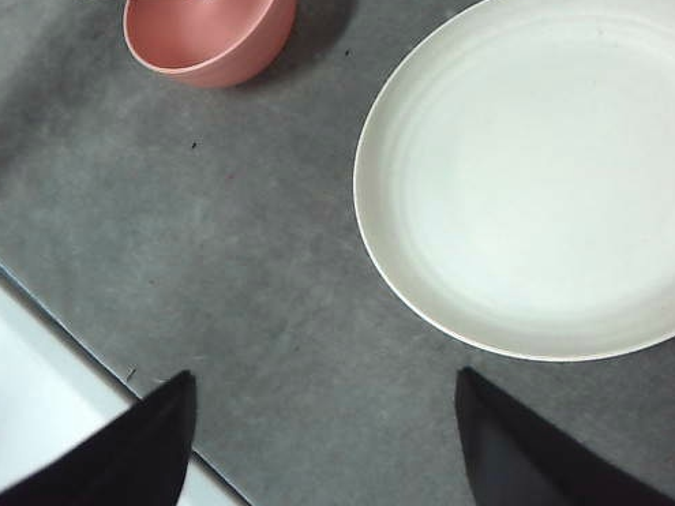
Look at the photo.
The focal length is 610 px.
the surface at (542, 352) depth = 283 millimetres
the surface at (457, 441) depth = 302 millimetres
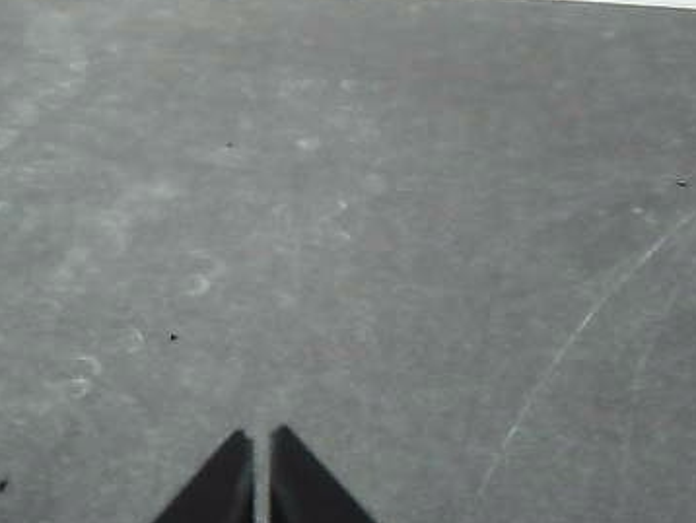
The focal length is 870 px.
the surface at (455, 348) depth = 336 millimetres
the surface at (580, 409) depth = 315 millimetres
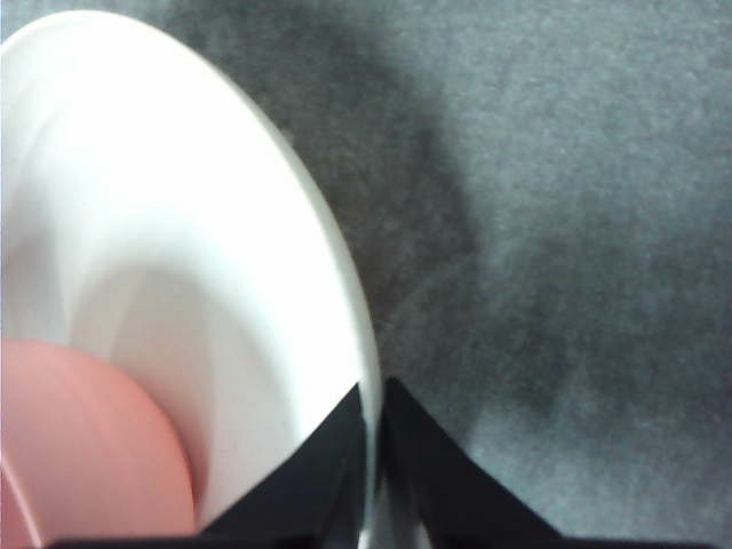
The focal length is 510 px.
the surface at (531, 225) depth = 116 millimetres
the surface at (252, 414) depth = 145 millimetres
